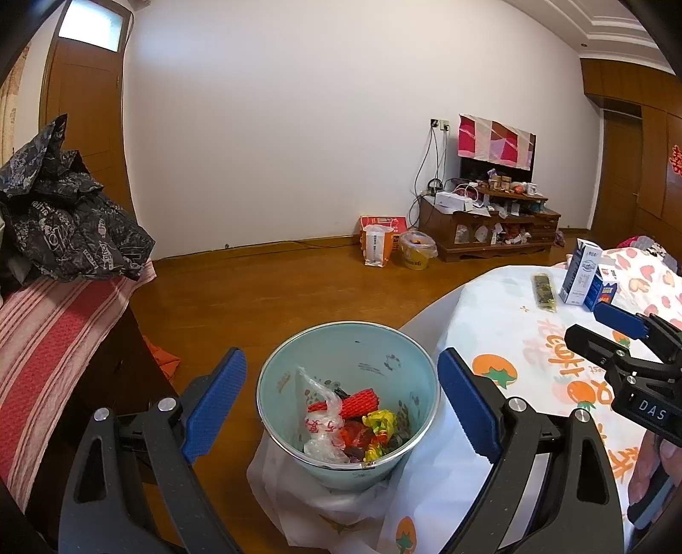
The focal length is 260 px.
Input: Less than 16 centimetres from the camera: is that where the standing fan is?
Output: Standing fan not found
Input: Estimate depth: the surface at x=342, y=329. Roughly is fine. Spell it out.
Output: Thirty-eight centimetres
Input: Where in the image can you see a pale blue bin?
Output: x=294, y=367
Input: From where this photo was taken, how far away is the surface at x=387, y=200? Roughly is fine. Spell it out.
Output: Two hundred three centimetres
